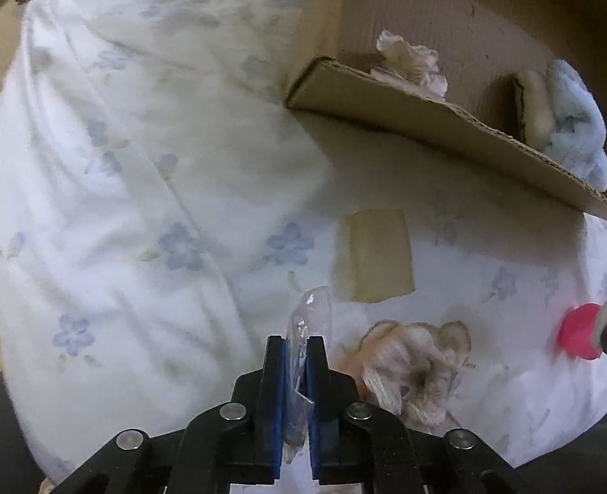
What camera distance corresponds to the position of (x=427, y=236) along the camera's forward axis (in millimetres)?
177

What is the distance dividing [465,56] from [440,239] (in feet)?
0.410

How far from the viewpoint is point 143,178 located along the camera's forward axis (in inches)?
5.77

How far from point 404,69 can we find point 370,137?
42 millimetres

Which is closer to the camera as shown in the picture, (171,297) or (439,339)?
(171,297)

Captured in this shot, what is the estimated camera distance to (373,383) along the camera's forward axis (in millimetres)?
142

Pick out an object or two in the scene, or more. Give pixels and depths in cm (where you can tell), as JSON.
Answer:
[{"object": "clear plastic bag", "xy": [306, 322]}, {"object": "frilly scrunchie", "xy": [412, 366], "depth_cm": 16.2}]

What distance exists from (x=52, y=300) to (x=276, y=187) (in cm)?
12.7

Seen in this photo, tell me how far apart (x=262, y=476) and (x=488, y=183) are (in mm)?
206

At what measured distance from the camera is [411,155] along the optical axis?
17.7 cm

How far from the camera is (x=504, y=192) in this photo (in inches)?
7.72

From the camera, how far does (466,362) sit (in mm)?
177

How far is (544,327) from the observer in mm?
198

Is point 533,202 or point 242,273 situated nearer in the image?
point 242,273

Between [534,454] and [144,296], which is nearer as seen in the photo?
[144,296]

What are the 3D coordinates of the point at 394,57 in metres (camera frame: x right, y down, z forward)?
(0.047, -0.097, 0.148)

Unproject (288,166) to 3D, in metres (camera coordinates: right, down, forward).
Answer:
(-0.007, -0.039, 0.160)

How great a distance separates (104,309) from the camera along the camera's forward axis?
0.138m
